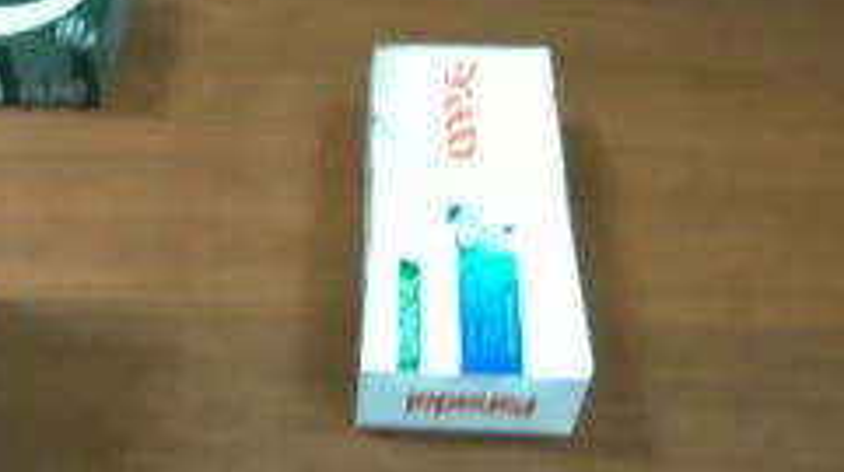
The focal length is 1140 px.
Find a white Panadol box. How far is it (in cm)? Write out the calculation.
Position in the image: (474, 309)
Edges: (368, 234), (571, 242)
Apparent span = √((571 − 368)² + (242 − 234)²) = 203 px
Real span ≈ 4.8 cm
Distance = focal length × real span ÷ apparent span = 1140 × 4.8 ÷ 203 = 27.0 cm
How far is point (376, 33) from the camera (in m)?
0.370
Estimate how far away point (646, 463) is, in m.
0.262
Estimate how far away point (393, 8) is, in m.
0.378
